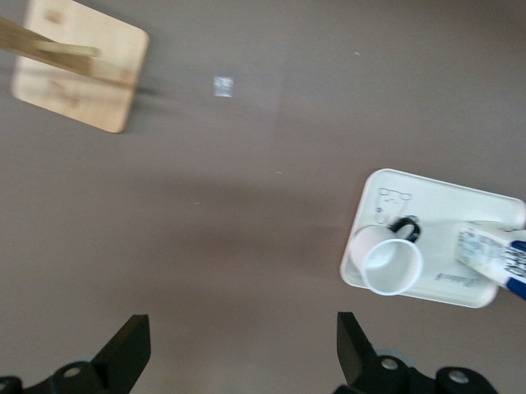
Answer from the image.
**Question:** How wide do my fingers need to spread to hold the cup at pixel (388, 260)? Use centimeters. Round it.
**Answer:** 10 centimeters

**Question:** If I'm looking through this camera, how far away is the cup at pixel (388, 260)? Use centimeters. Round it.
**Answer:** 58 centimeters

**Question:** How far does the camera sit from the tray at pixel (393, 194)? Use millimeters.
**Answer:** 549 millimeters

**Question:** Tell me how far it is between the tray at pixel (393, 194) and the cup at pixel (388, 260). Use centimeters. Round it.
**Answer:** 12 centimeters

